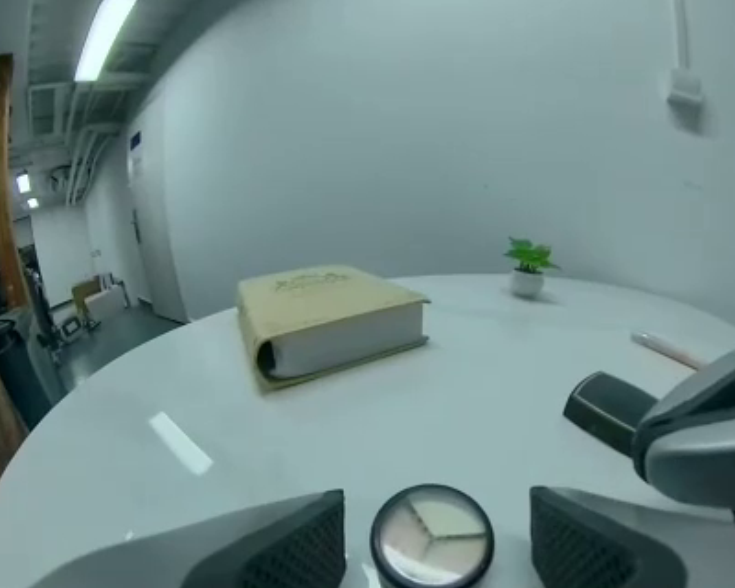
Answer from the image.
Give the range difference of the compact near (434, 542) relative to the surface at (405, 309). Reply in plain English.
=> I'd say -174 mm.
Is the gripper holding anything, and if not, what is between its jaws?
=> Not gripping anything; a round black-rimmed item is between its open jaws.
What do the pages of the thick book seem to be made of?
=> Paper
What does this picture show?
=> A gripper's jaws are over a round white table with a thick yellowish book, a small potted plant, a round black-rimmed item and a few other objects on it, beside a pale wall.
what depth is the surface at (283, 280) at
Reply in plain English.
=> 367 mm or so.
